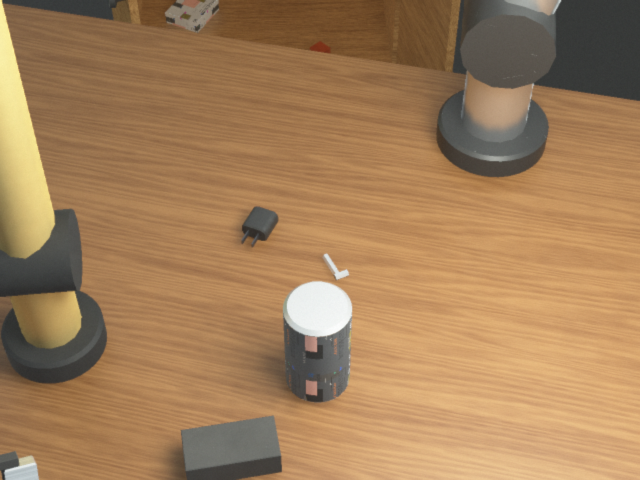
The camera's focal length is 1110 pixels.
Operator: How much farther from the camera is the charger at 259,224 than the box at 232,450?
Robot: about 20.6cm
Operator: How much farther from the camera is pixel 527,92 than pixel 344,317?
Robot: about 23.9cm
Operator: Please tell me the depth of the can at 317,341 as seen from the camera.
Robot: about 104.1cm
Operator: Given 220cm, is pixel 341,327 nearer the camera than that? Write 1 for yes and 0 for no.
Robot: 1
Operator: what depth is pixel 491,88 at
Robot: about 126.6cm
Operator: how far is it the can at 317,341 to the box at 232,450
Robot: about 13.3cm
